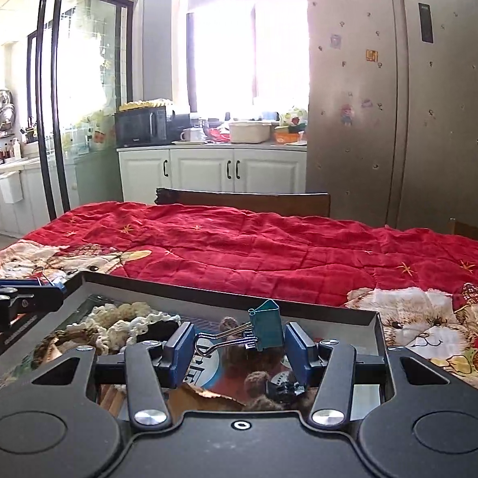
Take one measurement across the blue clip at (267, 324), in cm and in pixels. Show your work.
Real span ≈ 1.4 cm
Opposite edges: (252, 327), (281, 322)
Apparent span = √((281 - 252)² + (327 - 322)²) = 29 px
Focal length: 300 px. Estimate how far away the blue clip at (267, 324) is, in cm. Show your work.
Distance from the camera = focal length × real span / apparent span = 300 × 1.4 / 29 = 14.5 cm
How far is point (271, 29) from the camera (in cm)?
171.2
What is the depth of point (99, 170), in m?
2.027
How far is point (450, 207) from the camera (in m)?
1.119
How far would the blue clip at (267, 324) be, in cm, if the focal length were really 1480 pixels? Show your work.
Distance from the camera = focal length × real span / apparent span = 1480 × 1.4 / 29 = 71.4 cm
